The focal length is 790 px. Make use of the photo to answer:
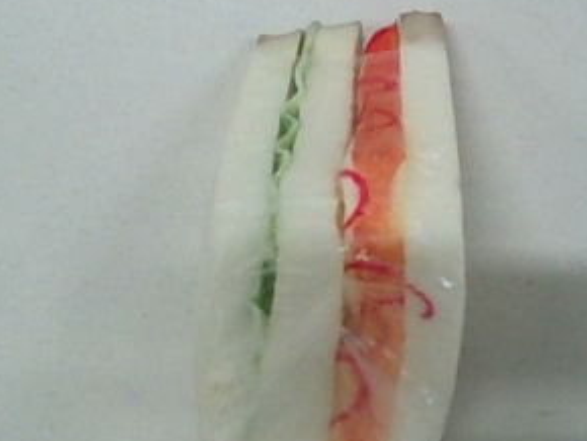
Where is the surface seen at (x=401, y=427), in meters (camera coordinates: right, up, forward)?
(0.018, -0.035, 0.129)

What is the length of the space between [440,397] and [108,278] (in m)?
0.12

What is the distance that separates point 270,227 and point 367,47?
6.3cm

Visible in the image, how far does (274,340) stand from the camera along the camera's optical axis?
0.456 ft

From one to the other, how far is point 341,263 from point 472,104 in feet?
0.26

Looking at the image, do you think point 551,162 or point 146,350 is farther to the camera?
point 146,350

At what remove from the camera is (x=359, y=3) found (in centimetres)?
20.3

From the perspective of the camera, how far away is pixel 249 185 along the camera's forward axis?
167 mm

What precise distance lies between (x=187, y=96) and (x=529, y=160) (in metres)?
0.09

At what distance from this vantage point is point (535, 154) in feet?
0.66

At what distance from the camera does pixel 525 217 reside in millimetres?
204

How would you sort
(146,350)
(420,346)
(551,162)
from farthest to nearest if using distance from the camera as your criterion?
(146,350) → (551,162) → (420,346)

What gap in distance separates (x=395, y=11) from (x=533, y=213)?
0.06 meters

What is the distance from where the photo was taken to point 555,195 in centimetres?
20.2

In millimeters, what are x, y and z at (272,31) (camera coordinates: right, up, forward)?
(-5, 50, 207)

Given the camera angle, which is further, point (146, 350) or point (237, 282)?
point (146, 350)

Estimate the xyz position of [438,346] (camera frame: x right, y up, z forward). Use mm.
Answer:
(26, -23, 139)

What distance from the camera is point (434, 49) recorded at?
19.0 centimetres

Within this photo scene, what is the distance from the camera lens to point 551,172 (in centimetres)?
20.2

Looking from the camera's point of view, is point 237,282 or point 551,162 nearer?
point 237,282

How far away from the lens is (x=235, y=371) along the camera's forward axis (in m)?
0.14

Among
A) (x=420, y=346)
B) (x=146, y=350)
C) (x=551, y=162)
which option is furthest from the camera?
(x=146, y=350)

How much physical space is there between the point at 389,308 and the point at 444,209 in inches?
1.02
